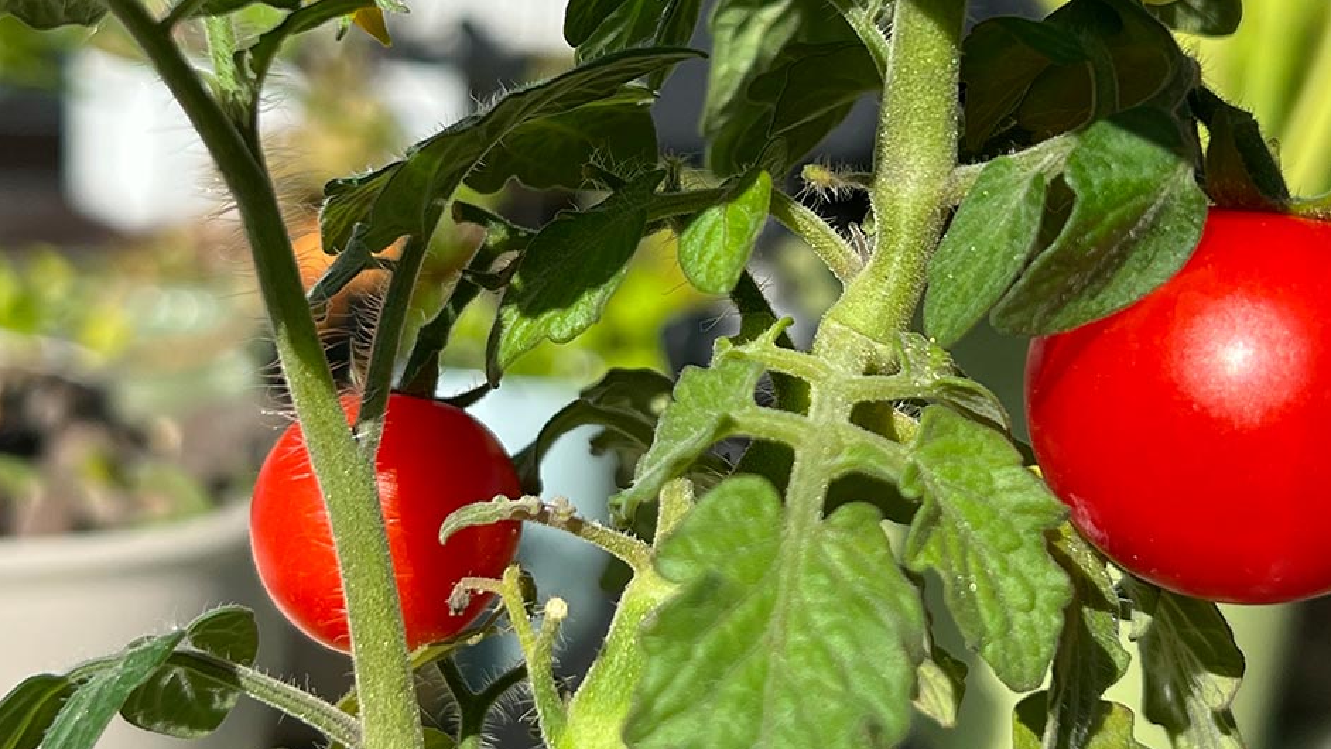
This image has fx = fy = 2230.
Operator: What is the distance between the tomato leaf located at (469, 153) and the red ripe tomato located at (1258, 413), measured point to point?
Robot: Straight line: 2.5 inches.
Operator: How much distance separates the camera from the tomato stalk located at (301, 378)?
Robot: Roughly 6.8 inches.
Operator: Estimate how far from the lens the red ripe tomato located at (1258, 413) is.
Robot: Around 6.5 inches.
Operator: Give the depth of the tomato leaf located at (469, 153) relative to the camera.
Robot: Looks like 6.8 inches.
